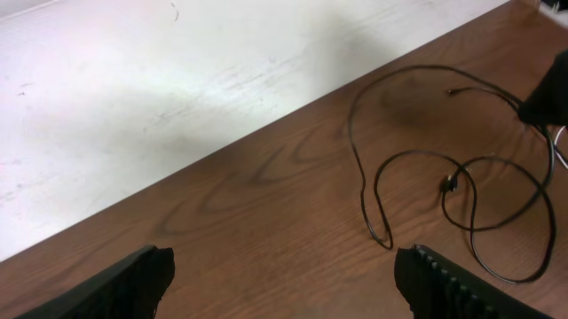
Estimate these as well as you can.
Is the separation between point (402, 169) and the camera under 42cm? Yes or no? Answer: No
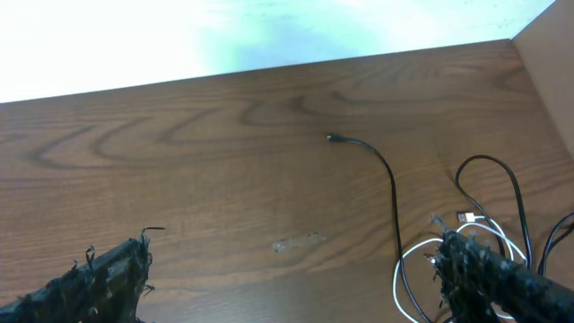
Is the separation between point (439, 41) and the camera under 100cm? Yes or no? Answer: Yes
